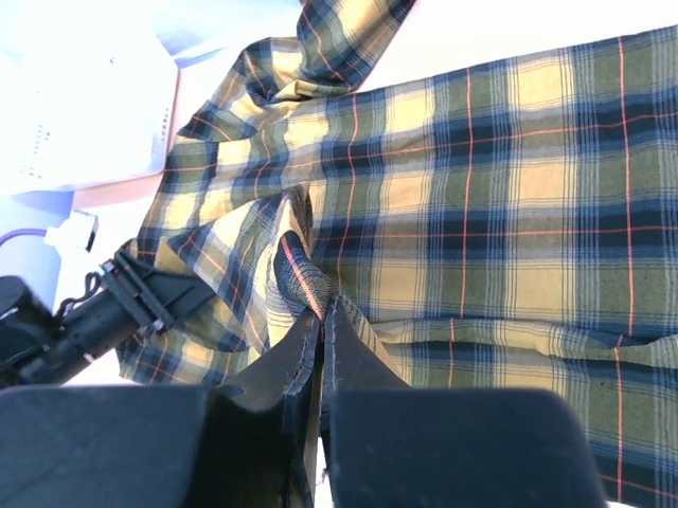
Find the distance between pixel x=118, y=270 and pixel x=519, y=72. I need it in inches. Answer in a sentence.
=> It comes to 18.0 inches.
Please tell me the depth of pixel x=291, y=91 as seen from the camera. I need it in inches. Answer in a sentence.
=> It's 19.8 inches away.
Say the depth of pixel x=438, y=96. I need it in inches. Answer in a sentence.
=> It's 17.5 inches away.
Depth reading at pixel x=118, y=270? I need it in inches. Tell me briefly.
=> Looks like 17.2 inches.
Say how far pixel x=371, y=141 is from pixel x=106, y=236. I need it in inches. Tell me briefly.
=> About 19.3 inches, straight-line.
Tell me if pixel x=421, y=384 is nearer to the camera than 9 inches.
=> No.
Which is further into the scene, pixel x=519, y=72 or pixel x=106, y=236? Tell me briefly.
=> Pixel x=106, y=236, by depth.
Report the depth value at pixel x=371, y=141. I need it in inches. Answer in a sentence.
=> Pixel x=371, y=141 sits about 18.3 inches away.
